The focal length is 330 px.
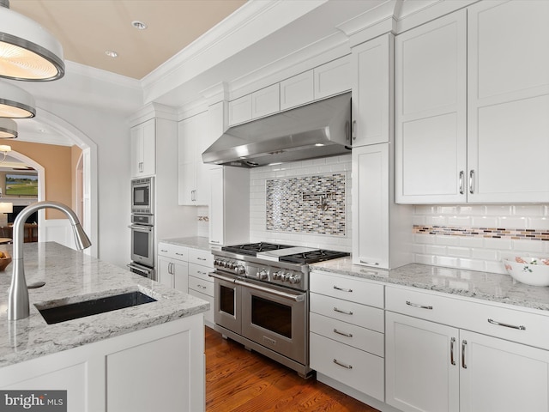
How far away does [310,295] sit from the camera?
2.53 metres

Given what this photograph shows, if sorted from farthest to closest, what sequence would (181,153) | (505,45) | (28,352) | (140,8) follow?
(181,153) → (140,8) → (505,45) → (28,352)

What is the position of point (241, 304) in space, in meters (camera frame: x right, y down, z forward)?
(-0.31, 0.92, 3.06)

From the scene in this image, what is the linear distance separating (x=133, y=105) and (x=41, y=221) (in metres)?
4.21

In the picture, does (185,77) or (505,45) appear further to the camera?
(185,77)

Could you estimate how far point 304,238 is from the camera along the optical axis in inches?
133

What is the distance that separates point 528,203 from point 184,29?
311 cm

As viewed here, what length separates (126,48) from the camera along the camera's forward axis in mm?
3504

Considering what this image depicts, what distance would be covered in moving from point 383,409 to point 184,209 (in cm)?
350

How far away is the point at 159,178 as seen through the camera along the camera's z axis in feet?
14.6

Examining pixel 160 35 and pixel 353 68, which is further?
pixel 160 35

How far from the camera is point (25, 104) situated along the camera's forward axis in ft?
7.15

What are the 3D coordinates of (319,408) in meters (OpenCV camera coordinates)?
(0.31, 1.38, 2.24)

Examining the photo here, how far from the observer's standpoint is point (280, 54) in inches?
116

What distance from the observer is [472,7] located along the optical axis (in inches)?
78.7

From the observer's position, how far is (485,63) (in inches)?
76.7

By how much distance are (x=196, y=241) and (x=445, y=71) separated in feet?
10.7

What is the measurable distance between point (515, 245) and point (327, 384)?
165cm

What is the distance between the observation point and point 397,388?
6.72 feet

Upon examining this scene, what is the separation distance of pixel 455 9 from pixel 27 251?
13.1 feet

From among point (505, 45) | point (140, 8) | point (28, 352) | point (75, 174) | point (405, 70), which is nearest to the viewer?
point (28, 352)

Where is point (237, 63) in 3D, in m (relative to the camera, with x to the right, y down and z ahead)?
(-0.36, -1.36, 3.14)

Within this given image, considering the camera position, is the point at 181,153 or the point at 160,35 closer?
the point at 160,35
